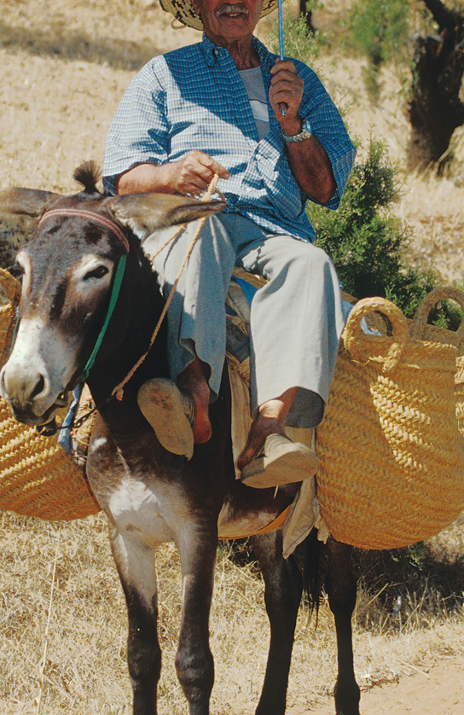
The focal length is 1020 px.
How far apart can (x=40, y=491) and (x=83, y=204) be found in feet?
4.65

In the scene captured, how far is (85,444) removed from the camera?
3.95 meters

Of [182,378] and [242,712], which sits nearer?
[182,378]

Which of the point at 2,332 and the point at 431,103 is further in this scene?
the point at 431,103

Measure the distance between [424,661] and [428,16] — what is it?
34.5ft

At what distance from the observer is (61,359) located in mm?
2944

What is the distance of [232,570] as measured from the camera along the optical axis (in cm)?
667

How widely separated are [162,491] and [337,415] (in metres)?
0.80

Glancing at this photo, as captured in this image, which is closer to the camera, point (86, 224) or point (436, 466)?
point (86, 224)

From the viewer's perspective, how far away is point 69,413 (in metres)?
3.91

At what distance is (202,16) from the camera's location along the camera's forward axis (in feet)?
14.3

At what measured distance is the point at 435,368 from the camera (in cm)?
389

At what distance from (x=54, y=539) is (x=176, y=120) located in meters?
3.13

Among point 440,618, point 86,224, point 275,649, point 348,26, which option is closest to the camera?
point 86,224

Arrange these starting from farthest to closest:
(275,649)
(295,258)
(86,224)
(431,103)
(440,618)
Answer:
(431,103) > (440,618) > (275,649) > (295,258) > (86,224)

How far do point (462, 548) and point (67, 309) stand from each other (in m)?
5.29

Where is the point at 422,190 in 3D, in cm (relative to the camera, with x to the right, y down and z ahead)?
(229, -201, 1218)

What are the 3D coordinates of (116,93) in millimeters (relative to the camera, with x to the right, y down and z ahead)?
(-1729, -3945, 14953)

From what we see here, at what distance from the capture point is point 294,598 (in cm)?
470

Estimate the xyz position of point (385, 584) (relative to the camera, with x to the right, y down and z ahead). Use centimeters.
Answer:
(104, 154, 707)

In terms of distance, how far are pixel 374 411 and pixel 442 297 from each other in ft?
2.47

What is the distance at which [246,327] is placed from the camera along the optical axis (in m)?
3.90

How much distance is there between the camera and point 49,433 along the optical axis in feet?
10.7
